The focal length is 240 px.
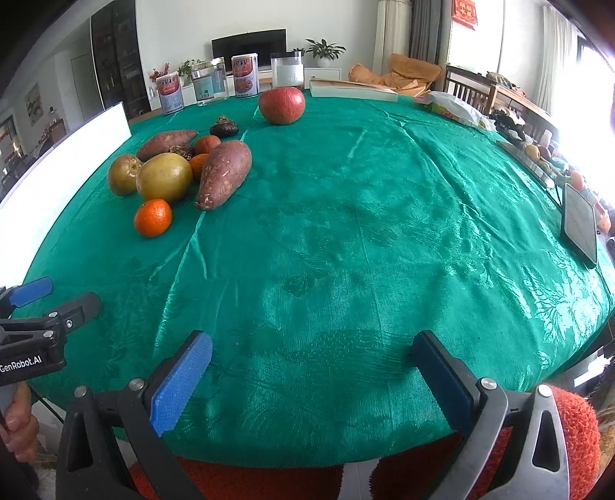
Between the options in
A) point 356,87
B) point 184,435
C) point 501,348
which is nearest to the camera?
point 184,435

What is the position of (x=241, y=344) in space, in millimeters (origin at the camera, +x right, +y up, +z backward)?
(-35, -40, -111)

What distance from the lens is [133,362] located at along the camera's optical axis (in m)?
0.098

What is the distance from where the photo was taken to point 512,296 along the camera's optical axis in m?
0.123

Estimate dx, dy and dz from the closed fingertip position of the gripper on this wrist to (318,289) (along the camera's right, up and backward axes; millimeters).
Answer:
(3, 23, -2)

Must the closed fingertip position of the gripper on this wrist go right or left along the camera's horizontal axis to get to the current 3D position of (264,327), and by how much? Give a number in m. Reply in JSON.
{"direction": "left", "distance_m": 0.025}

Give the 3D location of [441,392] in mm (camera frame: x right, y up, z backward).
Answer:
(51, -49, -72)

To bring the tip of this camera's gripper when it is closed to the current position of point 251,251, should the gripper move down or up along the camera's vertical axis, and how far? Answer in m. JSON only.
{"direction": "up", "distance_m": 0.045}

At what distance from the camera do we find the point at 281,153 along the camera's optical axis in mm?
237

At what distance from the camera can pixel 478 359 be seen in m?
0.100

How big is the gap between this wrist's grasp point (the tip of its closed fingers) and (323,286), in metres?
0.025

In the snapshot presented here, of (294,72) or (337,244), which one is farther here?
(294,72)

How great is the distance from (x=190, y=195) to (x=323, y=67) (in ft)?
9.363

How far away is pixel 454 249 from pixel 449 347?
0.076 meters

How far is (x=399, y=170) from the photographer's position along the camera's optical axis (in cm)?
21.7

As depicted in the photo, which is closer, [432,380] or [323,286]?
[432,380]

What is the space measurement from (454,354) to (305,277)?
0.312 ft

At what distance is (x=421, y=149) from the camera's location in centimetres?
25.9

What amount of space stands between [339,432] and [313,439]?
0.47 inches

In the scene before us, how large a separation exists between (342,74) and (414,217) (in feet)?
9.632

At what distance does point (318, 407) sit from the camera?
3.63 inches

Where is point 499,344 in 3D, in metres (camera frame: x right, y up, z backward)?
(0.114, -0.048, -0.103)

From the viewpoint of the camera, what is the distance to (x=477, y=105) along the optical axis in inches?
49.61

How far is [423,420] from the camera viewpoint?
8.5cm

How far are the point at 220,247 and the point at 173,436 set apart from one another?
4.72 inches

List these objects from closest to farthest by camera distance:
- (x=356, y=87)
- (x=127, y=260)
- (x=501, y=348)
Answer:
(x=501, y=348), (x=127, y=260), (x=356, y=87)

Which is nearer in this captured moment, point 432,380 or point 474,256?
point 432,380
